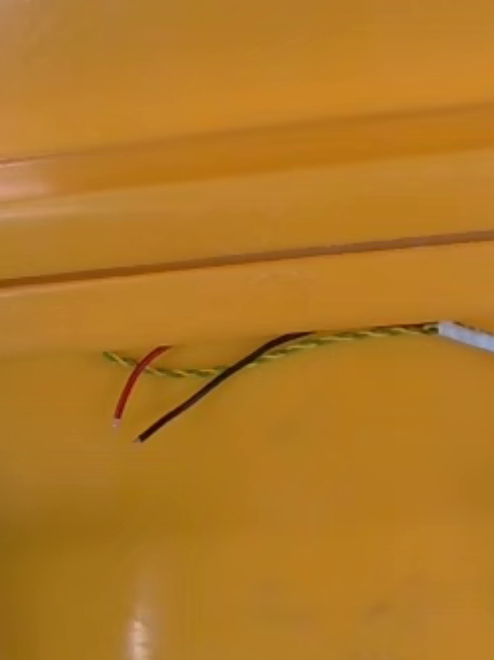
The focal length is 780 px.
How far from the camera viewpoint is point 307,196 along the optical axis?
0.148 m

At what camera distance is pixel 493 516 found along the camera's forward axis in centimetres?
23.1

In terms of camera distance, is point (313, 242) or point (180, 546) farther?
point (180, 546)

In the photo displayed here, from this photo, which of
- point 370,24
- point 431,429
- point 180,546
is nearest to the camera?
point 370,24

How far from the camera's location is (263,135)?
0.668 ft

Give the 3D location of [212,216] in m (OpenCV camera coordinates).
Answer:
(-0.006, -0.021, 0.151)

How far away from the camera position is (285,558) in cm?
24.3

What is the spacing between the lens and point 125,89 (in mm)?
207

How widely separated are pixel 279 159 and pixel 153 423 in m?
0.100

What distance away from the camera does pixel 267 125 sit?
20.5 centimetres

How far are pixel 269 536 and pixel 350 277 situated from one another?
0.119 metres

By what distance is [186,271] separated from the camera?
6.05 inches

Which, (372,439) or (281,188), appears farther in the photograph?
(372,439)

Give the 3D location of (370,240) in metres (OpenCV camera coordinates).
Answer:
(0.024, -0.017, 0.148)

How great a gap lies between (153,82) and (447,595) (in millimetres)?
176

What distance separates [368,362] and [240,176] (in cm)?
8.9

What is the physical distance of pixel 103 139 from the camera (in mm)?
211
